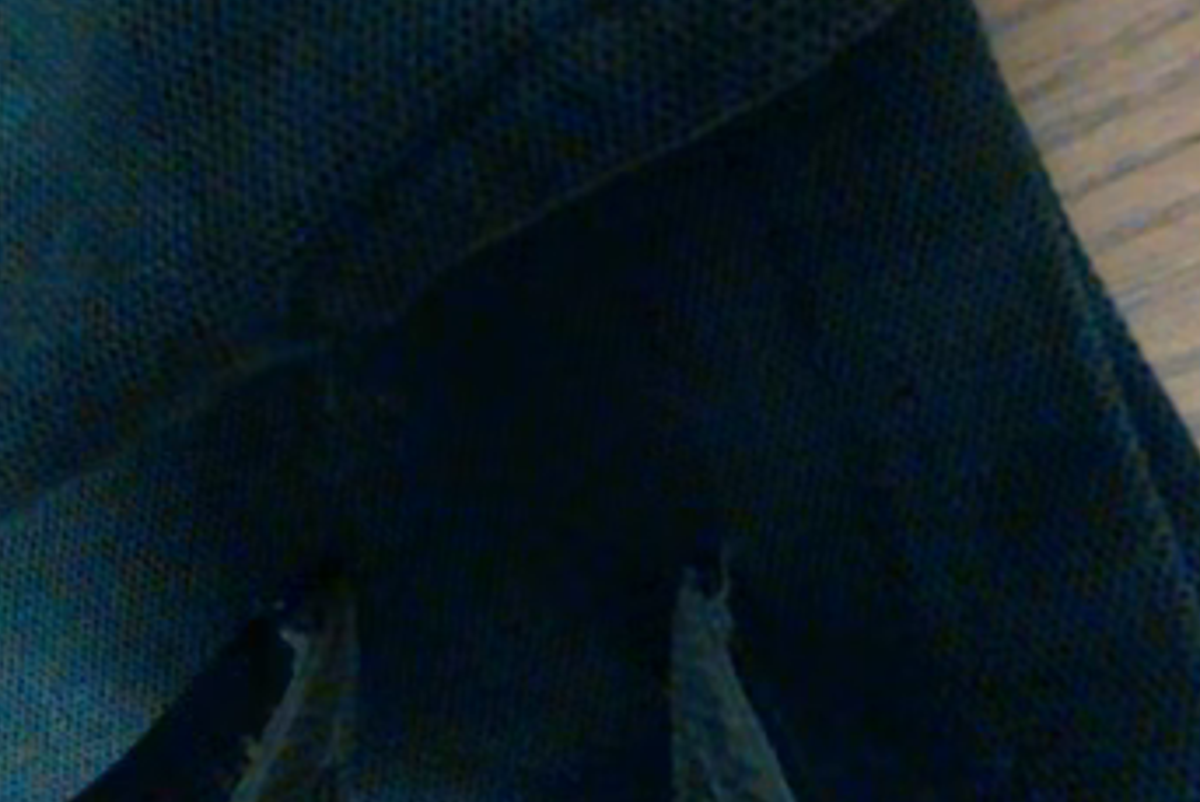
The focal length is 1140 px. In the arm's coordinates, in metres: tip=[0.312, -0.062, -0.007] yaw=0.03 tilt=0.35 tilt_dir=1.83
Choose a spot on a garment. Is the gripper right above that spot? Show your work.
Garment: at (222, 134)
Where the gripper would land: (519, 633)
Gap right in the picture ≈ -0.025 m
Gap up in the picture ≈ 0.044 m
Picture right, in the arm's axes = (cos(yaw), sin(yaw)) = (cos(0.03), sin(0.03)) = (1.000, 0.030)
Picture up, in the arm's axes = (-sin(yaw), cos(yaw)) = (-0.030, 1.000)
Move = gap right × picture right + gap up × picture up = -0.025 × (1.000, 0.030) + 0.044 × (-0.030, 1.000) = (-0.026, 0.043) m
New position = tip + move = (0.312, -0.062) + (-0.026, 0.043) = (0.286, -0.019) m
Distance to move = √((-0.026)² + 0.043²) = 0.050 m
Lined up (within 0.02 m)? 0.050 ≥ 0.02, so no
